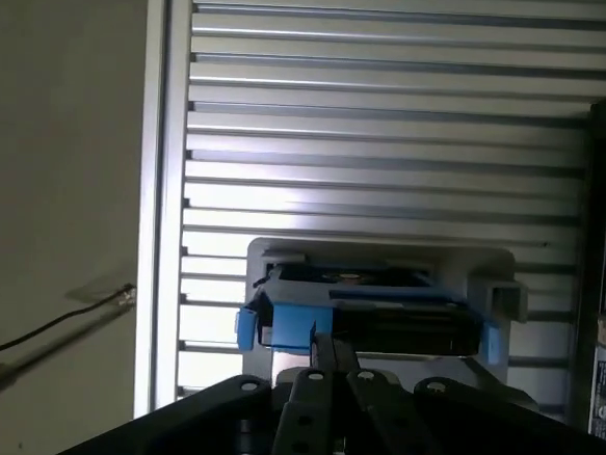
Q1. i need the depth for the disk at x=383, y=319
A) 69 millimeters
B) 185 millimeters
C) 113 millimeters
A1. B

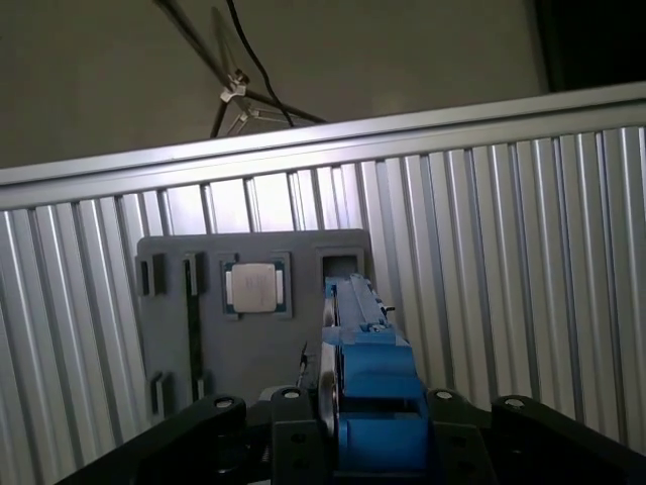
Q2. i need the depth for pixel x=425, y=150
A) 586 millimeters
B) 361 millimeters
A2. B

